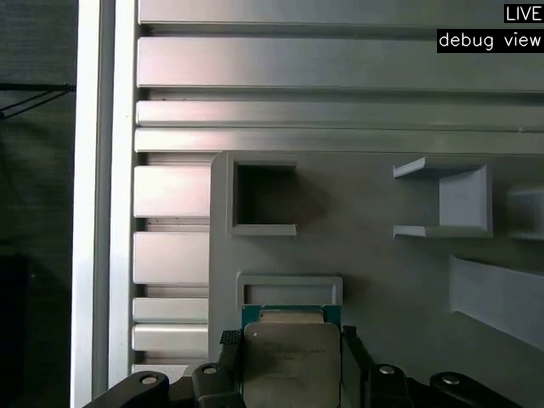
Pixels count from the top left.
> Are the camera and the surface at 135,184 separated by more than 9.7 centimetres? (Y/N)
Y
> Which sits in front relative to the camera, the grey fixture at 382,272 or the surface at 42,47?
the grey fixture at 382,272
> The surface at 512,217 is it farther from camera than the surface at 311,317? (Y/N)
Y
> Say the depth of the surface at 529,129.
20.7 centimetres
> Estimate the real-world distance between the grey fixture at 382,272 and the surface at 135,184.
15.6 centimetres
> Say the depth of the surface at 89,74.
20.5 centimetres
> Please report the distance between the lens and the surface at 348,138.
20.5 centimetres
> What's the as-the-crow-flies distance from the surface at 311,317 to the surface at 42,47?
132.8 centimetres
